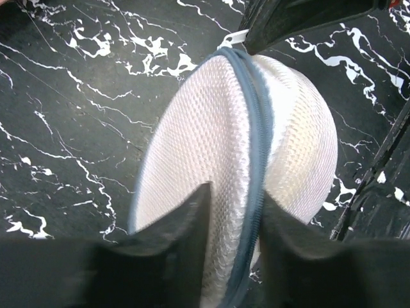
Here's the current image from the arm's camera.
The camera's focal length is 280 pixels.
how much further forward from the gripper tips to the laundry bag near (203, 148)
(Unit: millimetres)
About 14 mm
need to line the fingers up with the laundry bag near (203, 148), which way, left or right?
Left
